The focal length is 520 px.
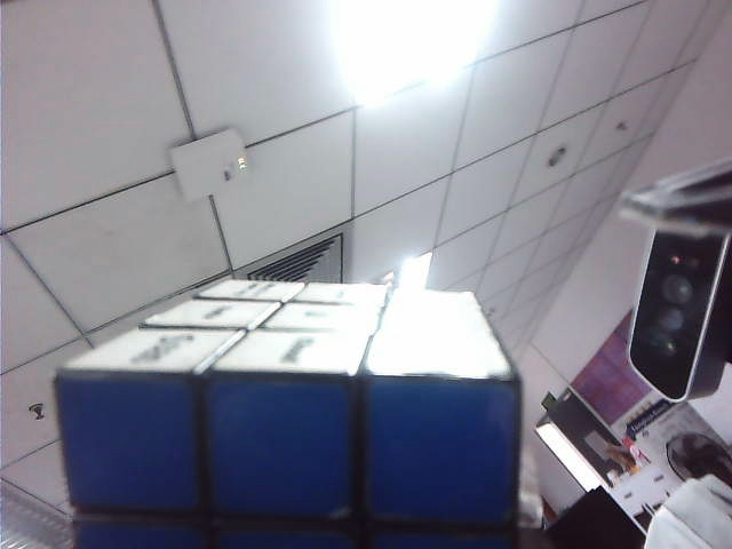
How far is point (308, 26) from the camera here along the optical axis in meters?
1.474

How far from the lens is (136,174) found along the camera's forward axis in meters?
1.482

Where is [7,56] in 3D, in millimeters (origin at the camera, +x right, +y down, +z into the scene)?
(-787, -466, 1116)

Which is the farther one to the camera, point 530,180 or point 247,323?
point 530,180

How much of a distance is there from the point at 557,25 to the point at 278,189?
1.304 metres

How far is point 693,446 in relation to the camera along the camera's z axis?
3.528 metres

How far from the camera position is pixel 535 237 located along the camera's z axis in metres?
3.427

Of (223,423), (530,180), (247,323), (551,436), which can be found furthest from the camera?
(551,436)

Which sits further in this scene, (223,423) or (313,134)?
(313,134)

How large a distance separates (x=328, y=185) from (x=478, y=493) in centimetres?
193.9

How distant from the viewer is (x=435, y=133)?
211.6 centimetres

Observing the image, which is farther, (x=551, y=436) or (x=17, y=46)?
(x=551, y=436)

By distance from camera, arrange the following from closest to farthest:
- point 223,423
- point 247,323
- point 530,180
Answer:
point 223,423, point 247,323, point 530,180

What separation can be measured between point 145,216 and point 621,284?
3574 millimetres

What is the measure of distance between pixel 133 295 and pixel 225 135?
665 millimetres

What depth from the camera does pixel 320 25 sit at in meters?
1.495

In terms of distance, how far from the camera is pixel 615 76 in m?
2.603

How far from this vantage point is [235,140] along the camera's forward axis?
158.4 cm

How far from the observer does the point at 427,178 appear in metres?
2.304

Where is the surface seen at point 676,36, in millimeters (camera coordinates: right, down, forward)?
(1559, -1216, 2672)

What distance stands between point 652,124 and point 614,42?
40.96 inches

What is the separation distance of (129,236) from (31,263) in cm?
26.9

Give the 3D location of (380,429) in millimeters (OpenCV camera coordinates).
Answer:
(1, 20, 67)
